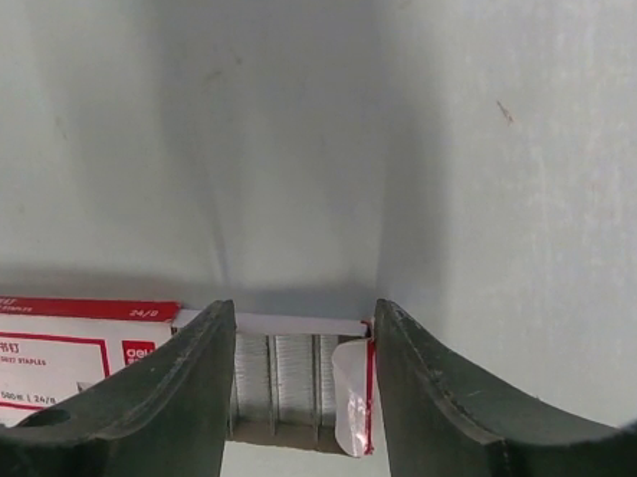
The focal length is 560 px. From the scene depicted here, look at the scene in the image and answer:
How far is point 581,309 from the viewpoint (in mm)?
141

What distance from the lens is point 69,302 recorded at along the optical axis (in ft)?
0.543

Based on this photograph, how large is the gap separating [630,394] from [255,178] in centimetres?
11.3

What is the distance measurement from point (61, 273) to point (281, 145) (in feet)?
0.260

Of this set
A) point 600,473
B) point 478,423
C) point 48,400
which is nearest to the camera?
point 600,473

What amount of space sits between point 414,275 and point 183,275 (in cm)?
6.4

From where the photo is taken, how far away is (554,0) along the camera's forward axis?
0.120 metres

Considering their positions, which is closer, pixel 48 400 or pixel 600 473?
pixel 600 473

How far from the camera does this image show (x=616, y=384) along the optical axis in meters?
0.146

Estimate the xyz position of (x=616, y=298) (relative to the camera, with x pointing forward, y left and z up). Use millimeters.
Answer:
(139, -73, -15)

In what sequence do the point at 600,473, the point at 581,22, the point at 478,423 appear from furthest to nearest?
the point at 581,22
the point at 478,423
the point at 600,473

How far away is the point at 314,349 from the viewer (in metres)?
0.153

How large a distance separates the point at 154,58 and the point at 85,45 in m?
0.019

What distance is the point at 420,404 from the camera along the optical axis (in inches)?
3.51

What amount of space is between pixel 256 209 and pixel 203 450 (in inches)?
2.53

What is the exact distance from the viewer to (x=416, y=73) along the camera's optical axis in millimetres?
129

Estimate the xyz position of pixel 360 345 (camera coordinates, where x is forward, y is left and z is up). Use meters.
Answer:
(0.149, -0.011, -0.028)

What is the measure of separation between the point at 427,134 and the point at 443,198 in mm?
16

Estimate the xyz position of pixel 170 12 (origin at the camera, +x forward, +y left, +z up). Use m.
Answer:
(0.135, 0.036, 0.054)

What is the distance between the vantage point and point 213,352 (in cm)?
11.5

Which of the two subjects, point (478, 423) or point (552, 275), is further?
point (552, 275)

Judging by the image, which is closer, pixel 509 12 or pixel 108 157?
pixel 509 12

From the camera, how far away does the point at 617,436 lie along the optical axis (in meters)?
0.039
